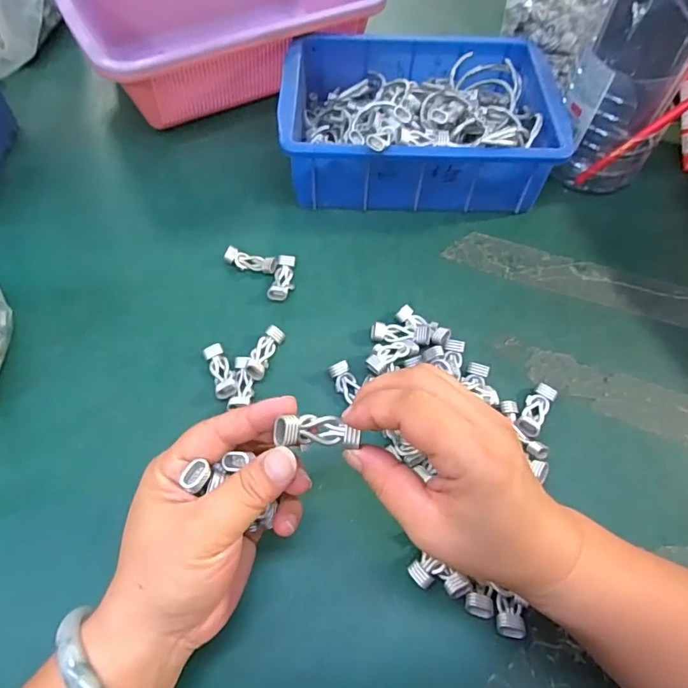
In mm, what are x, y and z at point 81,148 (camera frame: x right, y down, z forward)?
(-271, -202, 495)

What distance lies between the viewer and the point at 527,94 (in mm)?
463

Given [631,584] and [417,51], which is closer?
[631,584]

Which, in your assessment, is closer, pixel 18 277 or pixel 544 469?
pixel 544 469

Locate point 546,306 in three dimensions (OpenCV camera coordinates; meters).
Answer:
(0.167, -0.031, 0.394)

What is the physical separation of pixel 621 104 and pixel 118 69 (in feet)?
1.40

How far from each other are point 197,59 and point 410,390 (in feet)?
1.31

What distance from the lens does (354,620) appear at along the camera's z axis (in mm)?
276

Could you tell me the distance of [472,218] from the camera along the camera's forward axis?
44.3 cm

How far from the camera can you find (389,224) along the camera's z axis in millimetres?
439

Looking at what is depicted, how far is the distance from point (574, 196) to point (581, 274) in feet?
0.34

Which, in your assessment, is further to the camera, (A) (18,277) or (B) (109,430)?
(A) (18,277)

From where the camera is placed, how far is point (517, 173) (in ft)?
1.33

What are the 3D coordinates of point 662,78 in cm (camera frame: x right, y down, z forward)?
(26.7, -22.3, 40.2)

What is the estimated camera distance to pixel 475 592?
280 mm

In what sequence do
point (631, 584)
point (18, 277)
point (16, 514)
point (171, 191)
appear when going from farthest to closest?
point (171, 191), point (18, 277), point (16, 514), point (631, 584)

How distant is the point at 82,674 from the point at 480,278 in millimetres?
363

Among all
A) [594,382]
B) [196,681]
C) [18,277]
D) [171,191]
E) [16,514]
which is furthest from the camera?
[171,191]

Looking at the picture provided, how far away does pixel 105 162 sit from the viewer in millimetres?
485

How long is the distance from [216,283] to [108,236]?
12.1 centimetres

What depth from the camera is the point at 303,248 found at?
421mm

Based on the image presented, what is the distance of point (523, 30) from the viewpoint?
1.570ft

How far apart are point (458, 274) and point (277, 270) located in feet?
0.51
